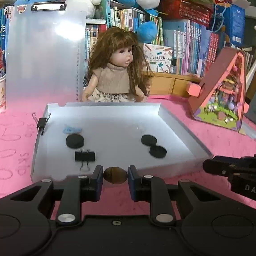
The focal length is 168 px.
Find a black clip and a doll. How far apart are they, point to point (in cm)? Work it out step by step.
Black clip: at (85, 156), depth ≈ 26.8 cm
Doll: at (117, 66), depth ≈ 43.3 cm
Offset in the image plane ≈ 22.1 cm
Depth offset = 43.3 - 26.8 = 16.5 cm
Total distance = √(offset in the image plane² + depth offset²) = √(22.1² + 16.5²) = 27.6 cm
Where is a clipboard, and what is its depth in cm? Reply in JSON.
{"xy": [46, 53], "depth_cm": 39.1}
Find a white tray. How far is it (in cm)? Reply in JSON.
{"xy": [182, 131], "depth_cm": 36.5}
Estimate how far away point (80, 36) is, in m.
0.401
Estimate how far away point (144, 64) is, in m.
0.477
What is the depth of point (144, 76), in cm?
48.4
